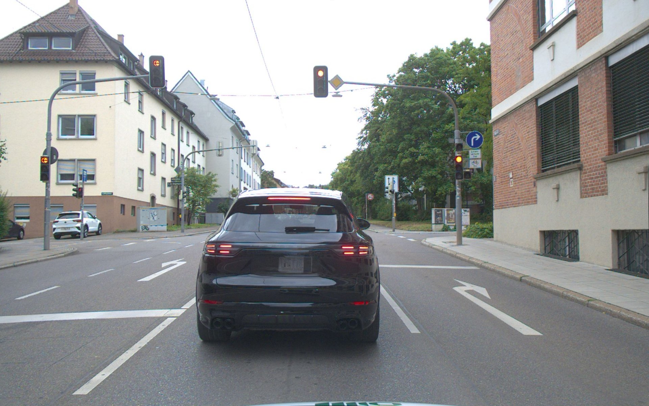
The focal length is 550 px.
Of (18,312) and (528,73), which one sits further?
(528,73)

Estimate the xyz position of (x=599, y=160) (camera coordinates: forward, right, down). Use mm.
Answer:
(12673, 6267, -866)

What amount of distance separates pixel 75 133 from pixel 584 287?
1525 inches

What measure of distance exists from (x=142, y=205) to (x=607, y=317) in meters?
39.5

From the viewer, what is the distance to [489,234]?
22464mm

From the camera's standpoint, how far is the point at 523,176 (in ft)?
56.7

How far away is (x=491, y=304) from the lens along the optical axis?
8536 mm

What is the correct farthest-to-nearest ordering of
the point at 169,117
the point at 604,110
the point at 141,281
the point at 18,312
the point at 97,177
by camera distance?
the point at 169,117 → the point at 97,177 → the point at 604,110 → the point at 141,281 → the point at 18,312

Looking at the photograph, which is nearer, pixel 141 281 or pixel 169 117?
pixel 141 281

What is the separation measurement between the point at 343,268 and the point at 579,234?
10.4 meters

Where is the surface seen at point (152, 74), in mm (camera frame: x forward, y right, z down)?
(18965, -6172, -4145)

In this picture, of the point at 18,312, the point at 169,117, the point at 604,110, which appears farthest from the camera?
the point at 169,117

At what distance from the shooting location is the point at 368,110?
54798 mm

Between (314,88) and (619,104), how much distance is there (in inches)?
396

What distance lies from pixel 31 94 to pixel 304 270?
3820cm

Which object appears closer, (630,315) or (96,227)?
(630,315)

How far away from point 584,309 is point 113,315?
6963 mm

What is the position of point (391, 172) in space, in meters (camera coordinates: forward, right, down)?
(43.49, 4.89, -2.05)

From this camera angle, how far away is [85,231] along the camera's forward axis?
99.6 ft

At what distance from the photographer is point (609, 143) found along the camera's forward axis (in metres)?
12.2

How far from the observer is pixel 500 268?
42.1ft

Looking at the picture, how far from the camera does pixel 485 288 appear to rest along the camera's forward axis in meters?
10.2

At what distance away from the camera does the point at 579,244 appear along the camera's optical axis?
45.6ft
